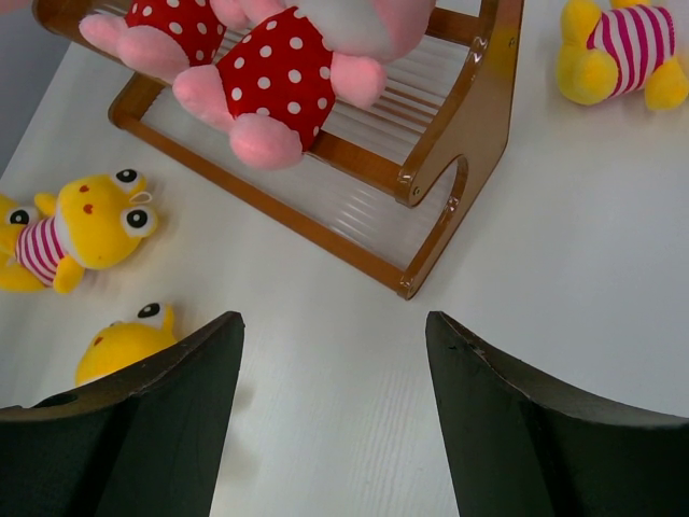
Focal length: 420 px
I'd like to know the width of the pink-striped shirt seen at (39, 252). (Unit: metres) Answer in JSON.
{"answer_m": 0.054}
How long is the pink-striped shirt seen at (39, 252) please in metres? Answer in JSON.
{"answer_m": 0.077}
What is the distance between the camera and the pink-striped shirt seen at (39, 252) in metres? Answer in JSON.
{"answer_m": 0.492}
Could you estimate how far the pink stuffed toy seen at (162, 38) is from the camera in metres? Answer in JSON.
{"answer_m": 0.302}
